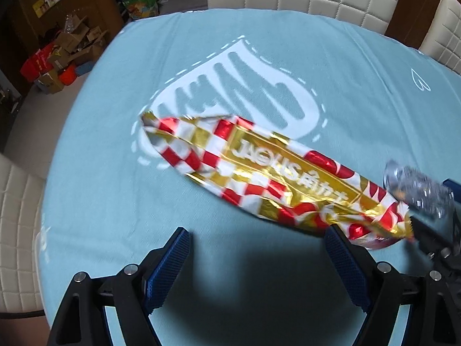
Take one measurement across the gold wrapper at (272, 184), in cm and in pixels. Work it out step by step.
True size ~ 5.4 cm
Opposite edges: (258, 216), (293, 140)
Apparent size = sqrt((293 - 258)**2 + (216 - 140)**2) = 84 px
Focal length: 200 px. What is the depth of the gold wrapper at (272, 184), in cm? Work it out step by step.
Depth = focal length * true size / apparent size = 200 * 5.4 / 84 = 12.9 cm
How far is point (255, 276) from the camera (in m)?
0.118
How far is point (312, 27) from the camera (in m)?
0.219
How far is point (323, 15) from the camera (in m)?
0.302
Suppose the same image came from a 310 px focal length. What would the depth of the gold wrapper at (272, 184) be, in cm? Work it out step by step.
Depth = focal length * true size / apparent size = 310 * 5.4 / 84 = 19.9 cm
